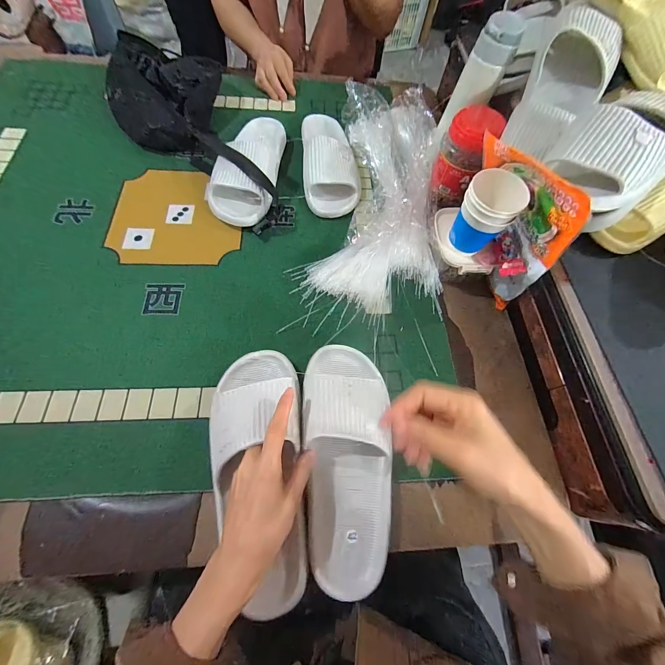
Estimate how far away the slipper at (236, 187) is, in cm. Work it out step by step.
Edge pixels: (259, 117), (231, 225)
True size parallel to the image plane ≈ 20.3 cm
Apparent size = sqrt((259 - 231)^2 + (225 - 117)^2) = 112 px
Focal length ≈ 300 px
Distance from the camera = focal length * true size / apparent size = 300 * 20.3 / 112 = 54.4 cm
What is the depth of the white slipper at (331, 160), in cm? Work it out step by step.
Edge pixels: (328, 116), (332, 218)
True size parallel to the image plane ≈ 19.2 cm
Apparent size = sqrt((332 - 328)^2 + (218 - 116)^2) = 102 px
Distance from the camera = focal length * true size / apparent size = 300 * 19.2 / 102 = 56.5 cm
